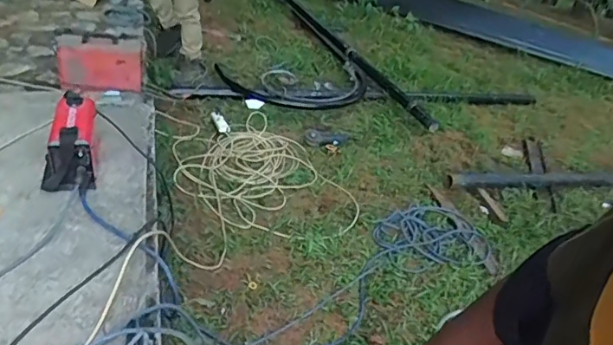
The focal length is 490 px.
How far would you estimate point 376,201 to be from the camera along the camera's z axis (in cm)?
257.6

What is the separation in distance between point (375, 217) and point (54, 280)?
1557mm

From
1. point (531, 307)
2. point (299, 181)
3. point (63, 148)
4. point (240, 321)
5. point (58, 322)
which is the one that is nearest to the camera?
point (531, 307)

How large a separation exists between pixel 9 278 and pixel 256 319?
0.845 metres

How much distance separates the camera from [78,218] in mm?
1400

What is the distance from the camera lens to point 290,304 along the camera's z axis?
6.145 ft

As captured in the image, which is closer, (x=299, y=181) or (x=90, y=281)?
(x=90, y=281)

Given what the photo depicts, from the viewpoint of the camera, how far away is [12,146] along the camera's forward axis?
1648 millimetres

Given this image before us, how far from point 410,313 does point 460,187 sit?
102.2 centimetres

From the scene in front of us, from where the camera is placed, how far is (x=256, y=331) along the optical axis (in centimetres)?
174.8

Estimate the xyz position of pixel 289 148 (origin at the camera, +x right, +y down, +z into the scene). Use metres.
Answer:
(-0.099, -0.139, 2.871)

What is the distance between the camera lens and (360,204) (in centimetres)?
251.3

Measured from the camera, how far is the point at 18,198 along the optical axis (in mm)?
1454

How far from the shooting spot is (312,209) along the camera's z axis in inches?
94.98

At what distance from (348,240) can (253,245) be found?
0.444 meters

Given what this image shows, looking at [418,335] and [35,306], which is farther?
[418,335]

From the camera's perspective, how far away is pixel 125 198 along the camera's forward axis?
152.1cm

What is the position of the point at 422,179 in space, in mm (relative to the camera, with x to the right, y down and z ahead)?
(663, 42, 2822)

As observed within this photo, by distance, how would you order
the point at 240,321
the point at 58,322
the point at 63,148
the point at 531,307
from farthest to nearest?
the point at 240,321 → the point at 63,148 → the point at 58,322 → the point at 531,307

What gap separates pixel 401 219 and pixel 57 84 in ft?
6.325

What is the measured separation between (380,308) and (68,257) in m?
1.166

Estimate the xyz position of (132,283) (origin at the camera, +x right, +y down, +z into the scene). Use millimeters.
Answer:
(-436, 278, 1230)

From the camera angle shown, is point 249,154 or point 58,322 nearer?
point 58,322
